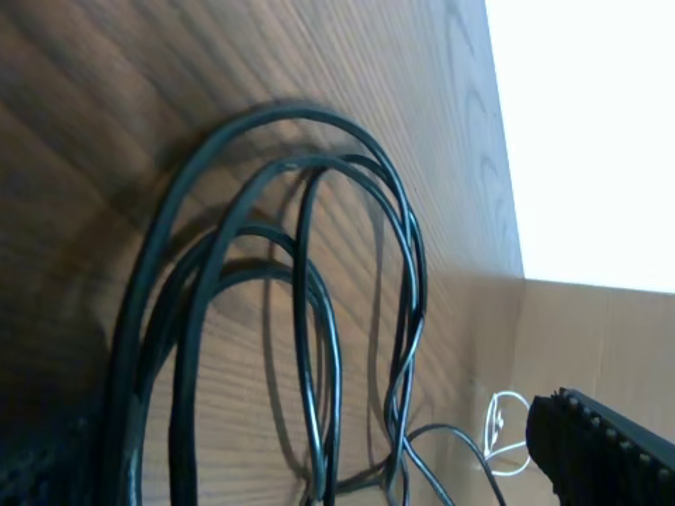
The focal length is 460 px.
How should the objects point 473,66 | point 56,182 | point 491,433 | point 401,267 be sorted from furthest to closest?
1. point 491,433
2. point 473,66
3. point 401,267
4. point 56,182

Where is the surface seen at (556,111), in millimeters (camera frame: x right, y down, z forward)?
(258, -167, 535)

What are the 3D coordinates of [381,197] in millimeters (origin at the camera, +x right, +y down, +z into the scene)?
(22, -27, 225)

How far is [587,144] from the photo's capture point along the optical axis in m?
0.580

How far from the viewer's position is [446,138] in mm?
343

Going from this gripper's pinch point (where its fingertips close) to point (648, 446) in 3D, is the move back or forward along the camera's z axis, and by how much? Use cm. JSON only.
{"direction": "back", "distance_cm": 2.6}

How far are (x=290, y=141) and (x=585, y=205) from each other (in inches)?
27.49

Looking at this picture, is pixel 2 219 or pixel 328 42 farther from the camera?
pixel 328 42

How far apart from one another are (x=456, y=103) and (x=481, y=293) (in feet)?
0.888

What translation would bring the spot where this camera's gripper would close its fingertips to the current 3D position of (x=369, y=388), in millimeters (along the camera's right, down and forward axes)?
(18, 41, 157)

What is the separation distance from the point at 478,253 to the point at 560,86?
0.662 ft

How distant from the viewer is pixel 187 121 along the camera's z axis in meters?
0.119

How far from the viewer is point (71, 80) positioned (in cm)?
9.1

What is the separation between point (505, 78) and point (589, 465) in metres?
0.498

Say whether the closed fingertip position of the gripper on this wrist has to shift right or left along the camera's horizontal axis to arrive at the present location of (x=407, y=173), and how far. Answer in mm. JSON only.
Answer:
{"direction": "right", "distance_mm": 42}

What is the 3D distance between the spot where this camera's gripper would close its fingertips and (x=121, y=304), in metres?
0.054

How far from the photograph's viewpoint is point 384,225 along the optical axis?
0.250m

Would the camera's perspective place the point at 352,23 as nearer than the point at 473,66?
Yes

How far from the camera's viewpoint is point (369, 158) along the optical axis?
214mm

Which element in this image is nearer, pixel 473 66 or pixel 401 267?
pixel 401 267

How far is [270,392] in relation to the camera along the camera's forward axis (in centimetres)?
16.6

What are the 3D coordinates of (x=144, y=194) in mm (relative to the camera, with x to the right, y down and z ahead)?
(-46, -14, 109)

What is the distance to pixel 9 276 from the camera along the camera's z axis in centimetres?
8.4

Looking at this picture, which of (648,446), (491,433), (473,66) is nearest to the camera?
(648,446)

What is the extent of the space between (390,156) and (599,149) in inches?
18.31

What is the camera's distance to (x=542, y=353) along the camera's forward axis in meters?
1.022

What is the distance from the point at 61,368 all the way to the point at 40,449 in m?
0.029
